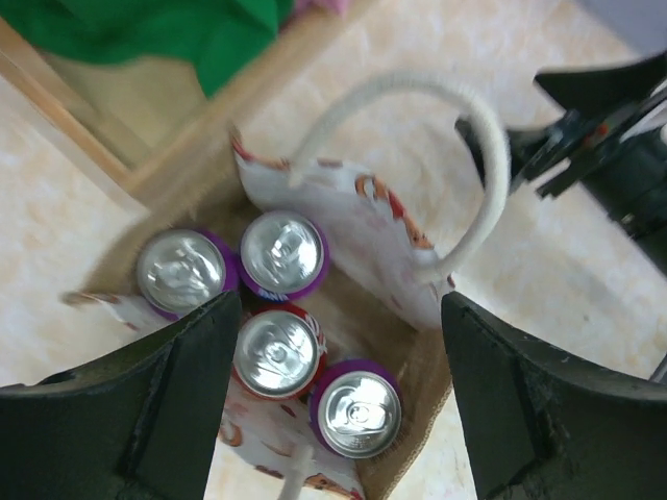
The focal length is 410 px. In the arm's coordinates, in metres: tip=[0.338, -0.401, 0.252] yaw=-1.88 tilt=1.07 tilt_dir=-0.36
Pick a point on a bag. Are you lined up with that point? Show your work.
Bag: pixel (390, 273)
Spot straight below the gripper: (324, 321)
Error right in the picture ≈ 0.049 m
Error up in the picture ≈ 0.036 m
Picture right, in the arm's axes = (cos(yaw), sin(yaw)) = (cos(-1.88), sin(-1.88)) = (-0.304, -0.953)
Picture up, in the arm's axes = (-sin(yaw), cos(yaw)) = (0.953, -0.304)
Move = error right × picture right + error up × picture up = 0.049 × (-0.304, -0.953) + 0.036 × (0.953, -0.304) = (0.019, -0.058) m
Target = tip + move = (0.338, -0.401) + (0.019, -0.058) = (0.357, -0.459) m
Distance to move = √(0.019² + (-0.058)²) = 0.061 m
Lined up (within 0.02 m)? 0.061 ≥ 0.02, so no
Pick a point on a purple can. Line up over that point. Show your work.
Purple can: pixel (186, 266)
Spot straight below the gripper: (324, 321)
Error right in the picture ≈ -0.092 m
Error up in the picture ≈ 0.032 m
Picture right, in the arm's axes = (cos(yaw), sin(yaw)) = (cos(-1.88), sin(-1.88)) = (-0.304, -0.953)
Picture up, in the arm's axes = (-sin(yaw), cos(yaw)) = (0.953, -0.304)
Move = error right × picture right + error up × picture up = -0.092 × (-0.304, -0.953) + 0.032 × (0.953, -0.304) = (0.058, 0.078) m
Target = tip + move = (0.338, -0.401) + (0.058, 0.078) = (0.396, -0.323) m
Distance to move = √(0.058² + 0.078²) = 0.097 m
Already lined up (within 0.02 m)? 0.097 ≥ 0.02, so no
